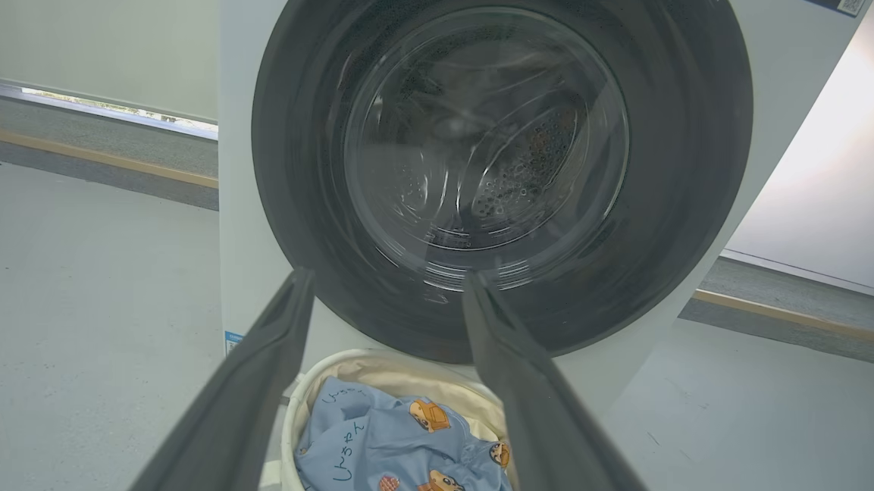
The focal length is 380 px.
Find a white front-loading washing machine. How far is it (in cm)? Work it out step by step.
Pixel: (516, 126)
Opposite edges: (220, 193), (757, 193)
Apparent size = 757 - 220 = 537 px
Real size: about 61.1 cm
Depth = focal length * real size / apparent size = 380 * 61.1 / 537 = 43.2 cm
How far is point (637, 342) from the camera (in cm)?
49.0
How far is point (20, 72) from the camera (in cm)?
139.1
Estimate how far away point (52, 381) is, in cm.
60.0
